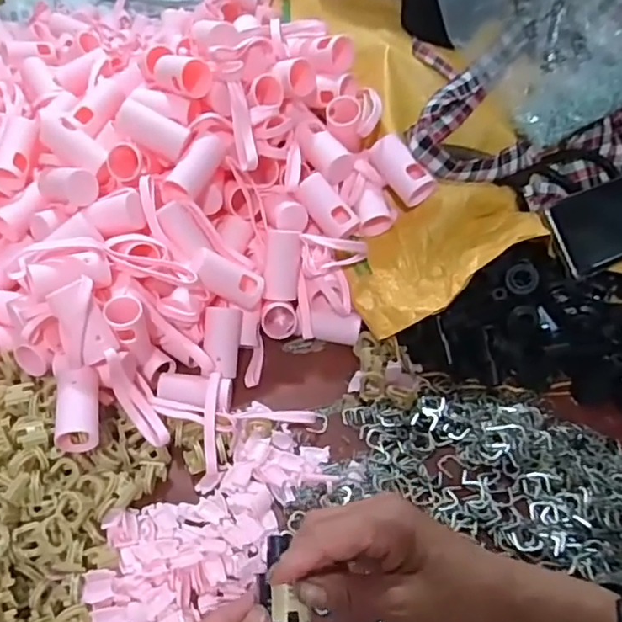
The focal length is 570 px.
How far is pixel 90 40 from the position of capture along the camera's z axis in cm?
70.7

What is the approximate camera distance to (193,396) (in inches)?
18.77

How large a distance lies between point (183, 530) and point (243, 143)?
0.323 meters

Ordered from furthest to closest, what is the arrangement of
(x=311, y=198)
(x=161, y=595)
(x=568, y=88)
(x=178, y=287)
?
(x=568, y=88)
(x=311, y=198)
(x=178, y=287)
(x=161, y=595)

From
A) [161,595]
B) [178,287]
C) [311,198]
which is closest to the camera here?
[161,595]

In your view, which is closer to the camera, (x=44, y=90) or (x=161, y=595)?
(x=161, y=595)

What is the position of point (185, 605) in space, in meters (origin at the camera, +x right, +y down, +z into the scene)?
(-0.086, 0.202, 0.369)

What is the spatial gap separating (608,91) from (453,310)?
0.837 ft

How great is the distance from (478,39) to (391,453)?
39.3cm

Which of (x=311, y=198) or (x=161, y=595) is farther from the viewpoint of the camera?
(x=311, y=198)

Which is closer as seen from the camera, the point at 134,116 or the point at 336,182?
the point at 134,116

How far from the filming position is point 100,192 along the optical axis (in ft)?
1.689

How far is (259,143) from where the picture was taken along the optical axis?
53.7 centimetres

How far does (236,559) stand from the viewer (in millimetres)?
396

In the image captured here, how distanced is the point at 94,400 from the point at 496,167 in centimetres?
39.5

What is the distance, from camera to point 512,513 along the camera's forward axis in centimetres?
44.8

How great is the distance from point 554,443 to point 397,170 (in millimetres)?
265

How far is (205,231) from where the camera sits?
20.10 inches

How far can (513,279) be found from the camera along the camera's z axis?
0.560m

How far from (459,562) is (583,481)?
229 mm

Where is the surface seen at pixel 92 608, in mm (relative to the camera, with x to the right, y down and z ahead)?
(-149, 204, 360)

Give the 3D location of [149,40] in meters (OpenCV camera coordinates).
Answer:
(-0.226, -0.368, 0.807)

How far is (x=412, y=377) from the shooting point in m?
0.520
